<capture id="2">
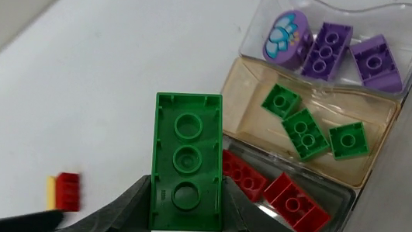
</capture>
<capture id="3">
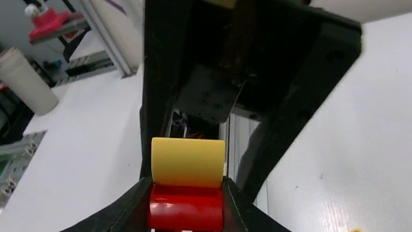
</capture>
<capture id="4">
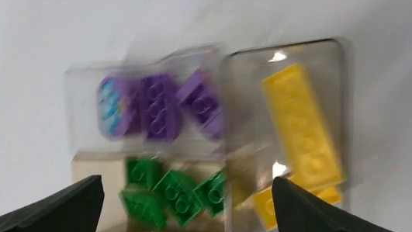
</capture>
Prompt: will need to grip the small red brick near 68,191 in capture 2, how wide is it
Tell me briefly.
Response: Just about 1.4 in.

